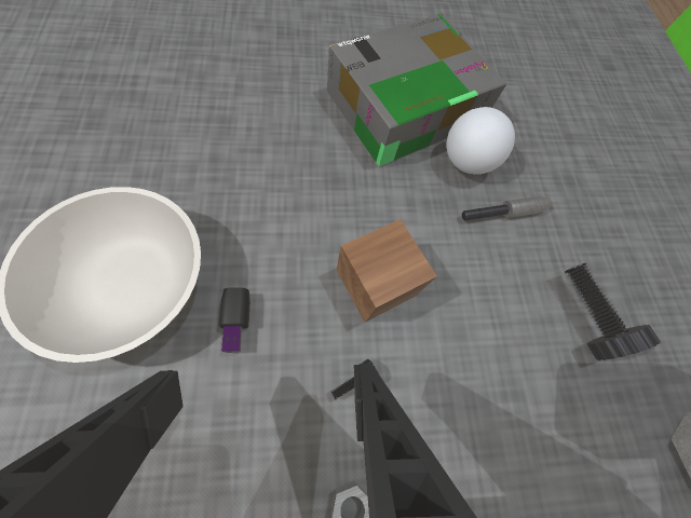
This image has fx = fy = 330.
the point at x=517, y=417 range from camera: 168 millimeters
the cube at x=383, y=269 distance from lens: 155 millimeters
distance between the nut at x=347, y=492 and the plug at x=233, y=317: 92 millimeters
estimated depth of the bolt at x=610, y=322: 173 millimeters
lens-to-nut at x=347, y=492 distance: 142 millimeters
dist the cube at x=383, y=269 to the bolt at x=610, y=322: 126 millimeters
